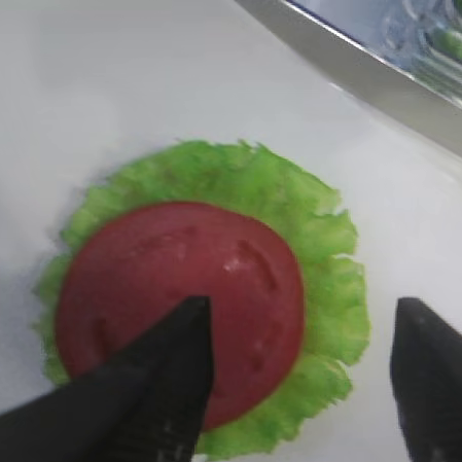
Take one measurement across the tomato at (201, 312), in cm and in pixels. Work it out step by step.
Physical size ≈ 8.4 cm
Edge pixels: (72, 263), (298, 350)
Apparent size = √((298 − 72)² + (350 − 263)²) = 242 px
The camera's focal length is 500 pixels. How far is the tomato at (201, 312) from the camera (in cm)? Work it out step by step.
Distance from the camera = focal length × physical size ÷ apparent size = 500 × 8.4 ÷ 242 = 17.4 cm
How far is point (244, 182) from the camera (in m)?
0.185
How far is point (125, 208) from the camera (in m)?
0.181
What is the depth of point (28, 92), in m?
0.195
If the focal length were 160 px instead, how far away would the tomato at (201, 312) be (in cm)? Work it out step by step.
Distance from the camera = focal length × physical size ÷ apparent size = 160 × 8.4 ÷ 242 = 5.6 cm
